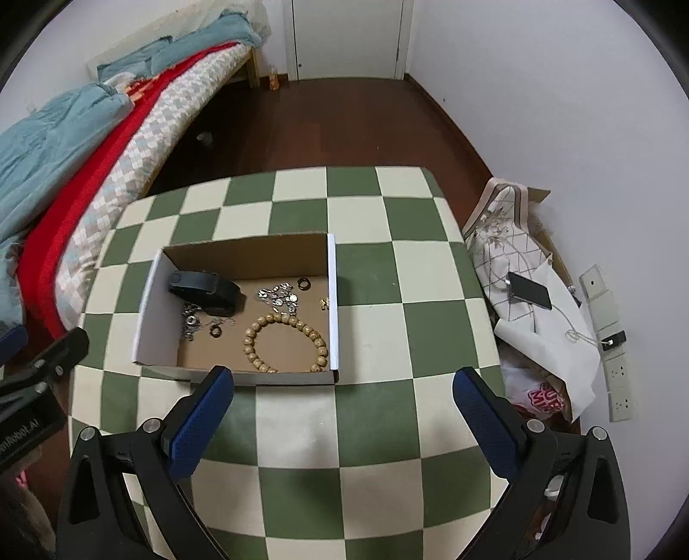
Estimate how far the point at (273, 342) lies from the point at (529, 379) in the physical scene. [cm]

Just about 60.9cm.

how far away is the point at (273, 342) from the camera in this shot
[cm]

About 24.9cm.

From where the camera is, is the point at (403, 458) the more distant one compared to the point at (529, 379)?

No

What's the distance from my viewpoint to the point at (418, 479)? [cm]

Close to 19.2cm.

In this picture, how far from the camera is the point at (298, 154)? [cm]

Around 106.1cm.

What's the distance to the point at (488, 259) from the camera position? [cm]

Maybe 59.0cm.

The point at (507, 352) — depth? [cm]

59.3cm, roughly.

